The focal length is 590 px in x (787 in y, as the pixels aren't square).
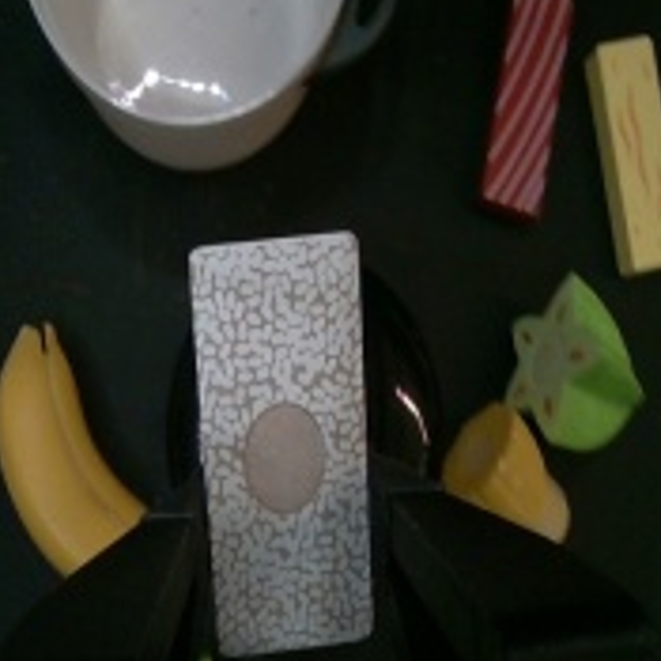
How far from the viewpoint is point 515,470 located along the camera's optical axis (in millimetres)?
231

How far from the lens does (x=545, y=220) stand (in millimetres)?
293

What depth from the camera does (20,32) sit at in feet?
0.872

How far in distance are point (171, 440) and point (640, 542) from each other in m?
0.219

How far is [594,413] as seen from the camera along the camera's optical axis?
25.2 centimetres

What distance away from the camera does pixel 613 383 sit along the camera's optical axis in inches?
9.67

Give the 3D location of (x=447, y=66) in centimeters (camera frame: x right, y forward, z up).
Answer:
(5.5, 29.4, 9.3)

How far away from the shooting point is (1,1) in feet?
0.873

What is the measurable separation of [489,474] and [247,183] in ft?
0.464

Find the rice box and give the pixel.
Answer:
[288,440]

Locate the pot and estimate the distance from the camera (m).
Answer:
(186, 16), 0.272 m

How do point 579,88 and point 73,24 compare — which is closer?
point 73,24

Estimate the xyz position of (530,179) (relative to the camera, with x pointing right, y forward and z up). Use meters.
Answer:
(0.090, 0.283, 0.051)

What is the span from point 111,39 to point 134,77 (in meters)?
0.016

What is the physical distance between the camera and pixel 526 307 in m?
0.287

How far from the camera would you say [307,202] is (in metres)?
0.277

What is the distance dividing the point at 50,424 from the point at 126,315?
0.051m
